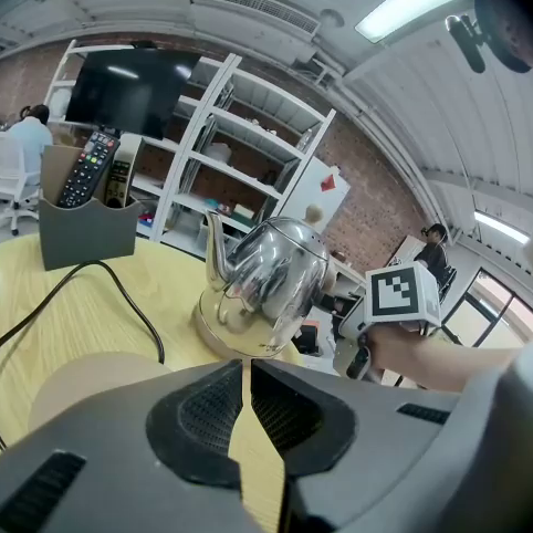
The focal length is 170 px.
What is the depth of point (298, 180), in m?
1.409
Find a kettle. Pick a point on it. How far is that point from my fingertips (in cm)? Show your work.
Where the fingertips would meet: pixel (257, 355), depth ≈ 11.0 cm
Kettle: pixel (262, 289), depth ≈ 18.1 cm
Forward = object depth − fingertip depth = 18.1 − 11.0 = 7.1 cm
Right of the fingertips ≈ 1.0 cm
Down from the fingertips ≈ -4.2 cm
Distance = √(forward² + right² + down²) = √(7.1² + 1.0² + (-4.2)²) = 8.3 cm
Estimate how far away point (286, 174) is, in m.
1.675
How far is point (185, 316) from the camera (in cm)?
24.3
